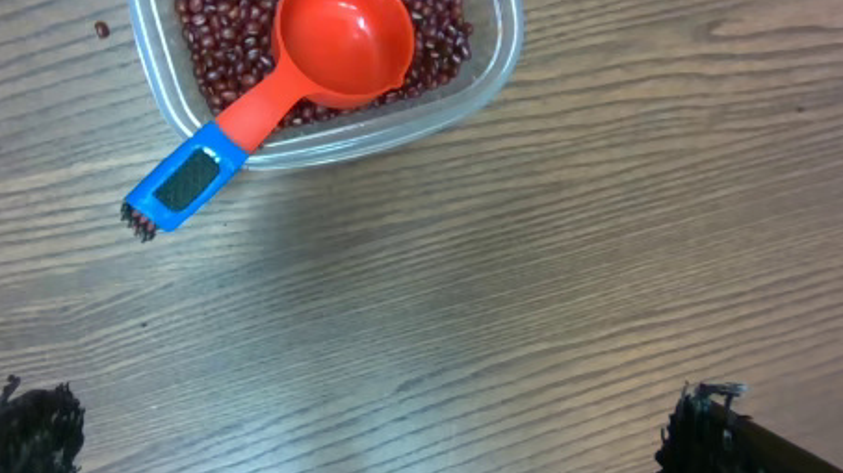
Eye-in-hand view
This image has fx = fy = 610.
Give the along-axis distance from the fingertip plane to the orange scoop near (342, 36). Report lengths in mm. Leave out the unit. 207
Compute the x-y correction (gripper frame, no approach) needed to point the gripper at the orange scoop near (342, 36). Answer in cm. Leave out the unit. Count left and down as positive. (+1.7, -2.7)
